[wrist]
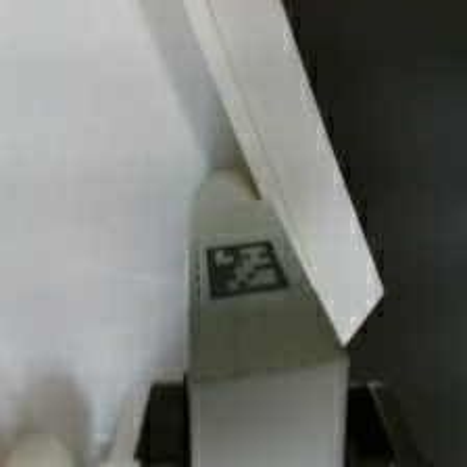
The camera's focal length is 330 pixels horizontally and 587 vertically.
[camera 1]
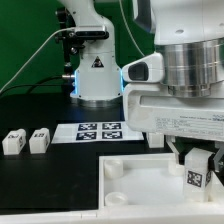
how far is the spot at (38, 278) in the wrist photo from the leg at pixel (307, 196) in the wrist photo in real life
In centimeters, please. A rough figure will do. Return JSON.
{"value_cm": 12}
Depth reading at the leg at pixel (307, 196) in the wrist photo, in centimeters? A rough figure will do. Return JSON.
{"value_cm": 12}
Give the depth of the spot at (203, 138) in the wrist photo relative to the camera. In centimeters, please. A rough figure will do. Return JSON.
{"value_cm": 14}
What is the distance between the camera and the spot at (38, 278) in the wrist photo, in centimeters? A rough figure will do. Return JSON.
{"value_cm": 15}
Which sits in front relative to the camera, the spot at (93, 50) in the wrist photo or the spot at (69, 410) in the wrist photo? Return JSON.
{"value": "spot at (93, 50) in the wrist photo"}
